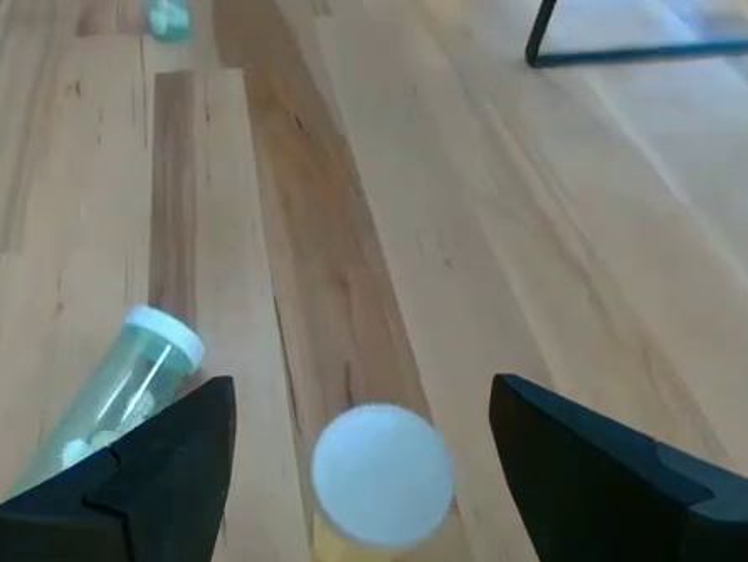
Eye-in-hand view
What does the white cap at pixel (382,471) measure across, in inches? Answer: around 1.0 in
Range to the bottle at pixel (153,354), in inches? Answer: around 6.3 in
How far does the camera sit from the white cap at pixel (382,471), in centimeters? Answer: around 9.9 cm
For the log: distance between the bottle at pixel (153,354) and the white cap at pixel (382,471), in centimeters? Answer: around 8.6 cm
